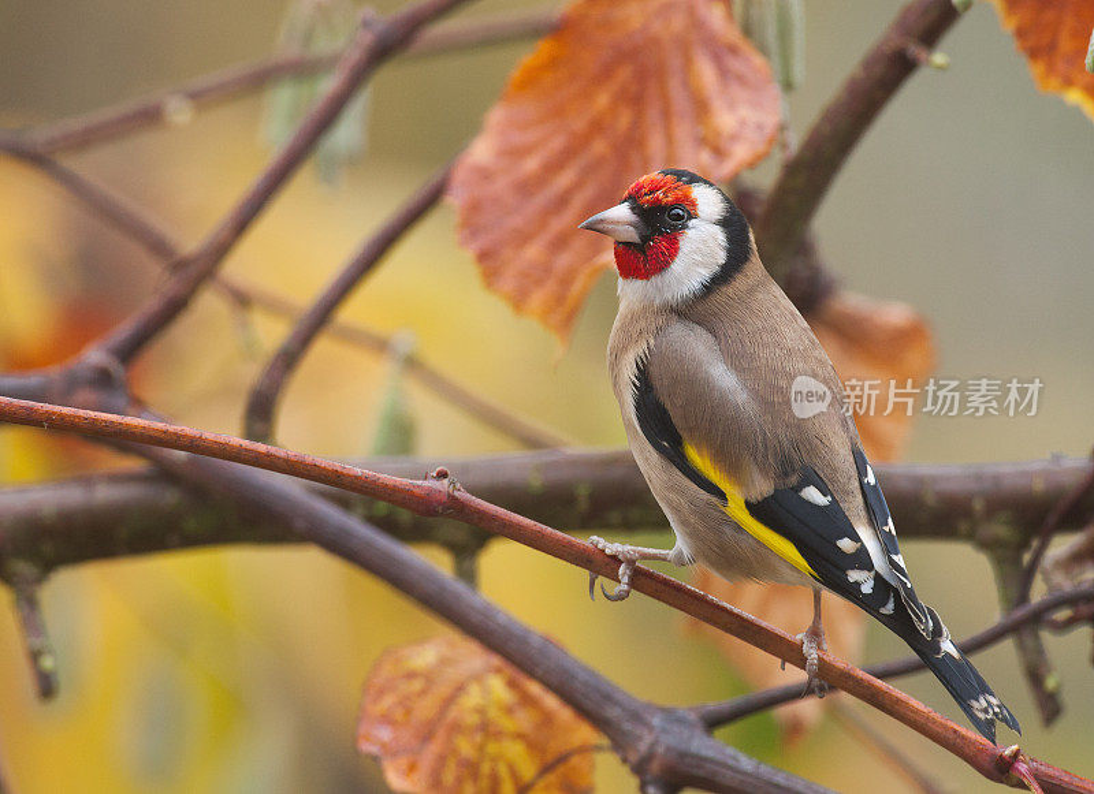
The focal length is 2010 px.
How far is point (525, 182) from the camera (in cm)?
40.0
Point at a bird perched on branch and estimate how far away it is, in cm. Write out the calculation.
Position in the image: (754, 428)
Endpoints: (622, 202), (992, 740)
Size in the image = √((992 − 622)² + (740 − 202)²) = 653 px
Actual size ≈ 12.0 cm
Depth = focal length × actual size ÷ size in the image = 2010 × 12.0 ÷ 653 = 36.9 cm
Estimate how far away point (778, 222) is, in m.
0.410
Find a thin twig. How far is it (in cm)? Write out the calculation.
Position in the image: (331, 301)
Endpoints: (244, 424), (449, 164)
Size in the image = √((449 − 244)² + (424 − 164)²) = 331 px
Actual size ≈ 7.0 cm
Depth = focal length × actual size ÷ size in the image = 2010 × 7.0 ÷ 331 = 42.5 cm
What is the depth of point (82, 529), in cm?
41.7
